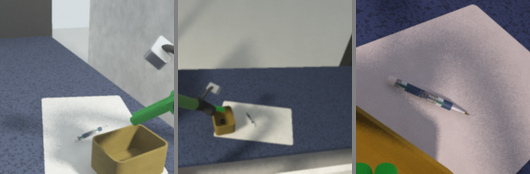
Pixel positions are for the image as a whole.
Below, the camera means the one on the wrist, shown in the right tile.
Depth estimate for the marker seen at 424,94, please. Use centimetres. No need to be exact. Leave out the unit.
32
how far away is the spot at pixel 490,131 from the camera in this shot
Use centimetres. No need to be exact. Leave out the unit.
34
Is the spot at pixel 496,164 nearer the camera than the spot at pixel 372,123, or is it the reverse?
spot at pixel 372,123
which one closer to camera, the spot at pixel 482,132 or the spot at pixel 458,64?
spot at pixel 482,132
At what distance from the camera does the spot at pixel 407,43 appear? Use centimetres. No need to be exact. Leave out the unit.
37
If I'm looking through this camera, how far away is the spot at pixel 373,78? Use centimetres. No need to be exact. Leave out the unit.
31
How far is the marker seen at 424,94 from the spot at pixel 496,164? Use centimetres. No need to be exact. Leave out the unit.
13
